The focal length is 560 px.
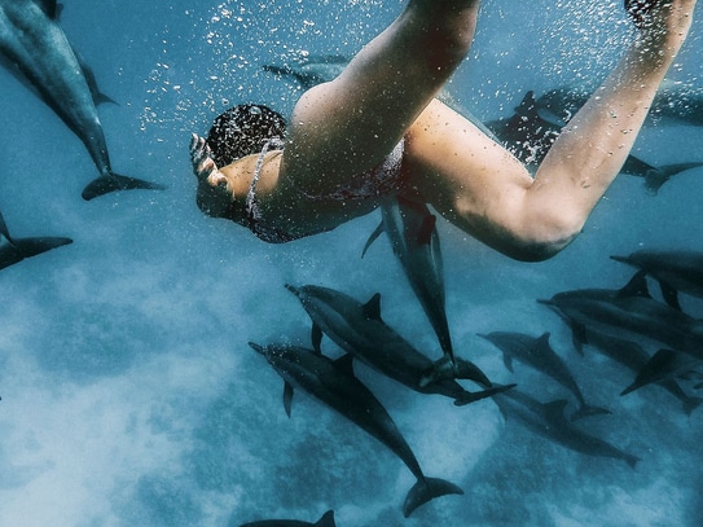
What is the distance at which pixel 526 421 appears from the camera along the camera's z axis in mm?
7252

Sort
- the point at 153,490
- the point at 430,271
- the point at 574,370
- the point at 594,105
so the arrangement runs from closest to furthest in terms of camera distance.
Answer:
the point at 594,105 → the point at 430,271 → the point at 153,490 → the point at 574,370

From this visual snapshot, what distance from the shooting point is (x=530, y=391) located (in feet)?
32.9

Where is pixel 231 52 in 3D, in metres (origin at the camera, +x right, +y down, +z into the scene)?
(-9.77, -17.06, 45.03)

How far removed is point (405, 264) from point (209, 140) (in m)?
2.01

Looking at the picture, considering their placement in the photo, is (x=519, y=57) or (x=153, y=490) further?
(x=519, y=57)

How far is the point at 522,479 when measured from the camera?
8.48 meters

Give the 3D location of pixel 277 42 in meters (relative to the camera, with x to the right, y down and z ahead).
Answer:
(-4.92, -14.65, 37.04)

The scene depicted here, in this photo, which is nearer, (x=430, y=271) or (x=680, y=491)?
(x=430, y=271)

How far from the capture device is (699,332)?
579 cm

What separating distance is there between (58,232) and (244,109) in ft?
49.2

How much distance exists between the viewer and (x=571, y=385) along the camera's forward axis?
710 cm

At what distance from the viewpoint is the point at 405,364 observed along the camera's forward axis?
4663 millimetres

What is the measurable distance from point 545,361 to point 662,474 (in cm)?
344

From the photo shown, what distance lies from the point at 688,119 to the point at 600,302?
2.25m

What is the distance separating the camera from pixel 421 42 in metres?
1.29

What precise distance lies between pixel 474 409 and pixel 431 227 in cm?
734

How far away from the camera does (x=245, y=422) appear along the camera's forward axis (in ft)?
28.8

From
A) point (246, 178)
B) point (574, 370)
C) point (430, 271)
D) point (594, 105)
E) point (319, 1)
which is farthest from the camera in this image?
point (319, 1)

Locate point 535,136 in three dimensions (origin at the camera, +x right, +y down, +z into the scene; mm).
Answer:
(1967, -1366, 6179)

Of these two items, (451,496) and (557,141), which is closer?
(557,141)

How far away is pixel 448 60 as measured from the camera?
1.32 meters

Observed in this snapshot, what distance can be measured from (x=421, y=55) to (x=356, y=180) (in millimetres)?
760
